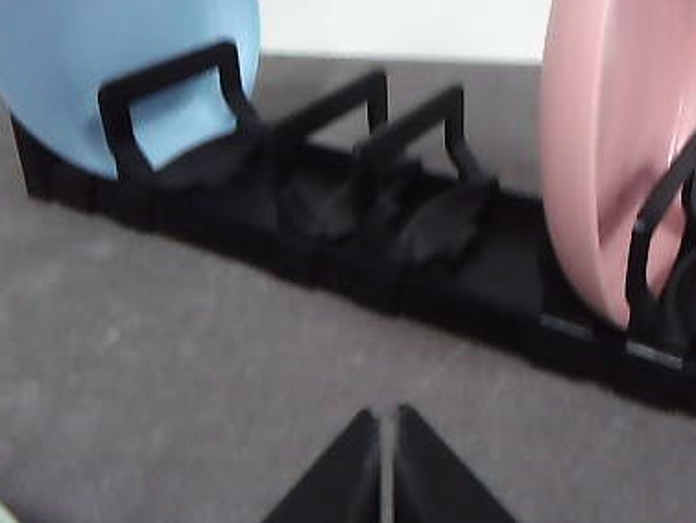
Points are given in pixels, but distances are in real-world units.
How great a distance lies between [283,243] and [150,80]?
0.420 feet

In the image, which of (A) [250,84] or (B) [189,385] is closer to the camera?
(B) [189,385]

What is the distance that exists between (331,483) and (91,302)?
1.042 ft

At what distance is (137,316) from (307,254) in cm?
8.2

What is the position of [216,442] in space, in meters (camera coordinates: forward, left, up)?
(0.315, 0.048, -0.067)

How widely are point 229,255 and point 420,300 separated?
0.360 feet

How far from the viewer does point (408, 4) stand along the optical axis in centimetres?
69.4

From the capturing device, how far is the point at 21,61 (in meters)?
0.422

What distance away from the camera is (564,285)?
1.115 feet

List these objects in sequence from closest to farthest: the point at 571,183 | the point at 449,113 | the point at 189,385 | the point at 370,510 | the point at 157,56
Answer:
the point at 370,510 → the point at 571,183 → the point at 189,385 → the point at 449,113 → the point at 157,56

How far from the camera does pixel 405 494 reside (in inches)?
3.96

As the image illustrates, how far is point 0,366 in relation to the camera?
1.165 ft

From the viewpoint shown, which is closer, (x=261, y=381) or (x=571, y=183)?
(x=571, y=183)

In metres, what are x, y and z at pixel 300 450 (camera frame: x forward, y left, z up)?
(0.310, 0.017, -0.069)

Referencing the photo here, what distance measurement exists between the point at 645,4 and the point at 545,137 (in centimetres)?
12.1

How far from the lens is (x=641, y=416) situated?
1.054 feet

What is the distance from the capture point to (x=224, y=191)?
0.474 metres

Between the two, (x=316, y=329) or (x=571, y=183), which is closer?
(x=571, y=183)

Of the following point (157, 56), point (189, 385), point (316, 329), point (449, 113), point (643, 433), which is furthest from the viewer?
point (157, 56)

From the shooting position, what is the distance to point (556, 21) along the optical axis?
0.884ft

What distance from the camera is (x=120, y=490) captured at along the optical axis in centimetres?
29.6

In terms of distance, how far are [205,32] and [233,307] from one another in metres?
0.215

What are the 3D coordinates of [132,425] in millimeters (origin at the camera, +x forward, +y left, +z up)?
(323, 82, -62)
